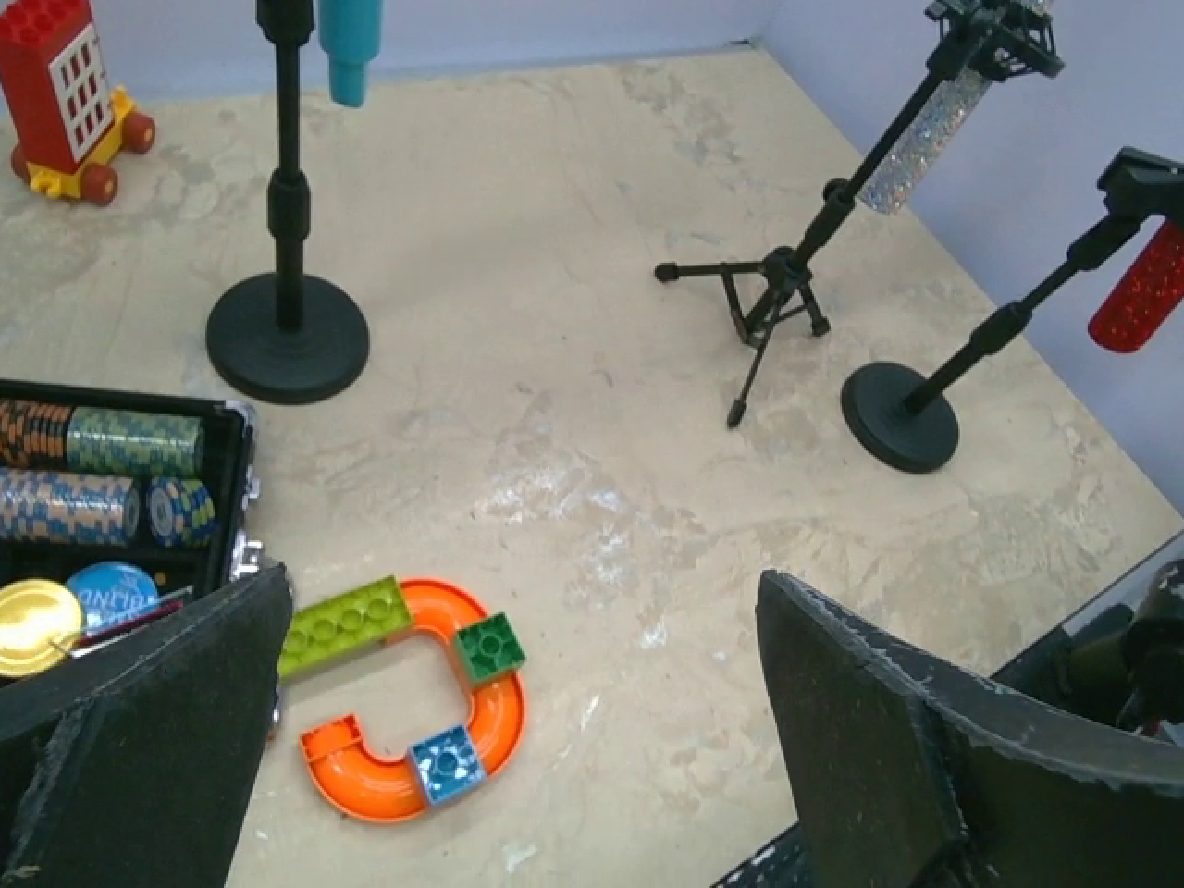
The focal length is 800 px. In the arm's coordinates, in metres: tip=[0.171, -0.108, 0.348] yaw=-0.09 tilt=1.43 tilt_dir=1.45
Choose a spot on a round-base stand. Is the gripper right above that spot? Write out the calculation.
Round-base stand: at (289, 369)
Where the gripper would land: (373, 832)
Offset right in the picture ≈ -0.094 m
Offset up in the picture ≈ 0.279 m
Picture right, in the arm's axes = (cos(yaw), sin(yaw)) = (cos(-0.09), sin(-0.09)) = (0.996, -0.090)
Picture up, in the arm's axes = (-sin(yaw), cos(yaw)) = (0.090, 0.996)
Move = offset right × picture right + offset up × picture up = -0.094 × (0.996, -0.090) + 0.279 × (0.090, 0.996) = (-0.069, 0.286) m
Target = tip + move = (0.171, -0.108) + (-0.069, 0.286) = (0.102, 0.178) m
Length of the move = √((-0.069)² + 0.286²) = 0.294 m
Lined up (within 0.02 m)? 0.294 ≥ 0.02, so no
